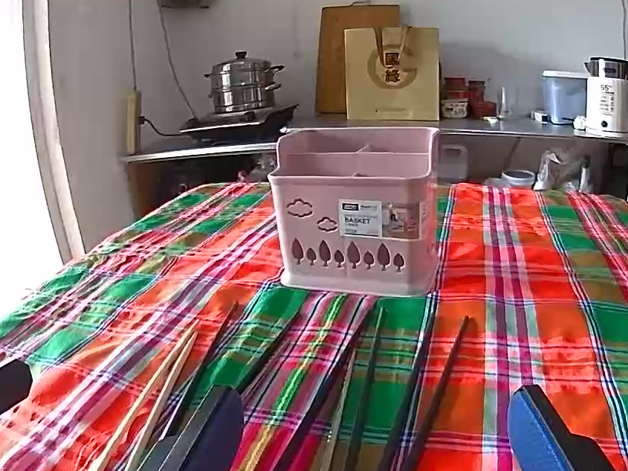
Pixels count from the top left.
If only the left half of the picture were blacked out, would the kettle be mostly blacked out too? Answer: no
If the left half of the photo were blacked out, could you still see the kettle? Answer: yes
